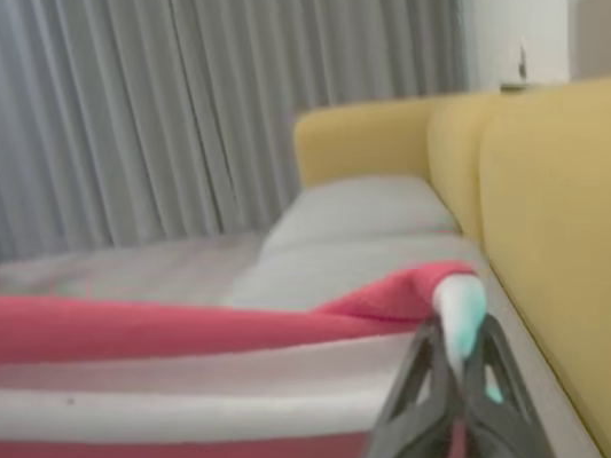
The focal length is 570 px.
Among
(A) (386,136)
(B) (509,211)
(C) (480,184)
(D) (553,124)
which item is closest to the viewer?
(D) (553,124)

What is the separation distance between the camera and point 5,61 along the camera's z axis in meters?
3.52

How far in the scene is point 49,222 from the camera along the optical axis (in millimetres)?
3674

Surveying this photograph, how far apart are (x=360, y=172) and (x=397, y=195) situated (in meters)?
0.68

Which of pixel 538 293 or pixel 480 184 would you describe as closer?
pixel 538 293

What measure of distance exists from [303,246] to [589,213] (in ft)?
3.00

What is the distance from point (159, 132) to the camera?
350.6 cm

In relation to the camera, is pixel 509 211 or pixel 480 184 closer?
pixel 509 211

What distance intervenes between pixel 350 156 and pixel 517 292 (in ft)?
5.64

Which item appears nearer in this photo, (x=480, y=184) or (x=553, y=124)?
(x=553, y=124)

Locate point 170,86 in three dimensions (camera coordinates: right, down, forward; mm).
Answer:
(-701, -765, 3453)

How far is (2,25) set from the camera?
3.49m

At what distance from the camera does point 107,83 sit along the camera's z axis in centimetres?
348.8

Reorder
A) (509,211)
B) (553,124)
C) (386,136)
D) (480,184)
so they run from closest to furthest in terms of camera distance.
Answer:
(553,124)
(509,211)
(480,184)
(386,136)

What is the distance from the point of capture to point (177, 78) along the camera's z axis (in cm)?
343.8

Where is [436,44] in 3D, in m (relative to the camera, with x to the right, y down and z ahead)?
(0.734, -1.047, 3.229)

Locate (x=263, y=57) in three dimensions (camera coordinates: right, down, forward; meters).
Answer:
(-0.207, -0.930, 3.365)

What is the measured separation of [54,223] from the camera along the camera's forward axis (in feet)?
12.04

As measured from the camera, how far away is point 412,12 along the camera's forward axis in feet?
10.55

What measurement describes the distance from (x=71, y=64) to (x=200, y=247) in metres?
1.18

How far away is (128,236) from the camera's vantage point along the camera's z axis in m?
3.65

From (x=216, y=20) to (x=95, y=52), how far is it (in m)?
0.66

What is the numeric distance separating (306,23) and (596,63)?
2230mm
